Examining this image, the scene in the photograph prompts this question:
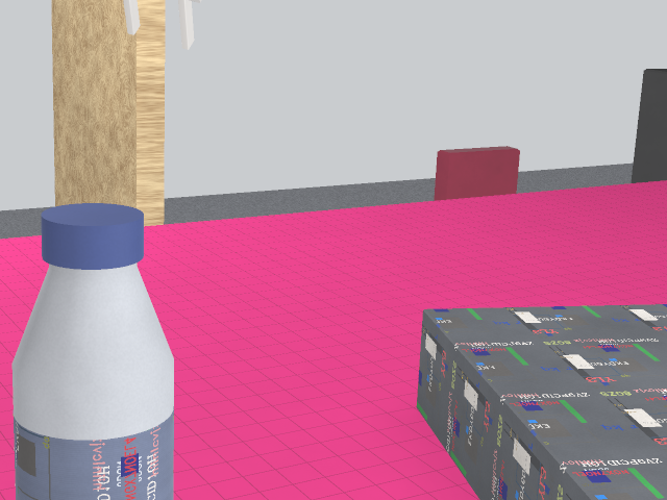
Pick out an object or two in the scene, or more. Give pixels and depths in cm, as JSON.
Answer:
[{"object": "bottle", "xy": [93, 367], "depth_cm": 32.8}]

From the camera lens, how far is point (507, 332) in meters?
0.56

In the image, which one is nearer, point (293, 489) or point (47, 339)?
point (47, 339)

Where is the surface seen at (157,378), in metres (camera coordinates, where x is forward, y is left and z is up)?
(0.340, 0.053, -0.039)

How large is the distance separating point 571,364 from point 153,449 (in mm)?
237

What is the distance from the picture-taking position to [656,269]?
0.90 m

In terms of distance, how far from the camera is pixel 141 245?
33.9 centimetres

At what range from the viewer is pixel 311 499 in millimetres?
497

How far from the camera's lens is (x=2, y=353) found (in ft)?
2.15

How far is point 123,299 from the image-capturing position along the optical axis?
1.098 feet

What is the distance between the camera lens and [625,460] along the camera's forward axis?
1.371 feet

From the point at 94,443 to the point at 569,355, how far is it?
0.27 m

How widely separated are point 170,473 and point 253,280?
465mm

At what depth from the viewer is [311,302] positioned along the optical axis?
30.49 inches

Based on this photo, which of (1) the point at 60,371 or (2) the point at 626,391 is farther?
(2) the point at 626,391

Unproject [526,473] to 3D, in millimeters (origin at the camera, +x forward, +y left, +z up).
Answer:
(447, -76, -88)

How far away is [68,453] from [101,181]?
1451mm

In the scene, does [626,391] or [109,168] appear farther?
[109,168]
